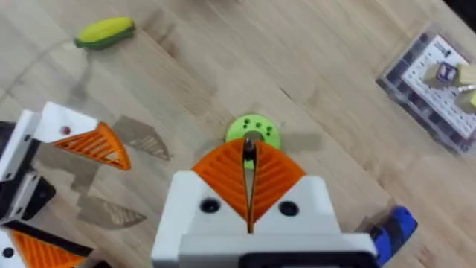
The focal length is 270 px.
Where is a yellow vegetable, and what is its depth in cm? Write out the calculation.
Pixel: (105, 33)
Edge pixels: (74, 43), (134, 23)
Apparent size = sqrt((134 - 74)**2 + (43 - 23)**2) = 63 px
Real size ~ 9.9 cm
Distance = focal length * real size / apparent size = 270 * 9.9 / 63 = 42.4 cm
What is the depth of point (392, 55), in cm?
47.2
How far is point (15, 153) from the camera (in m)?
0.253
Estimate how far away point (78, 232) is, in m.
0.448
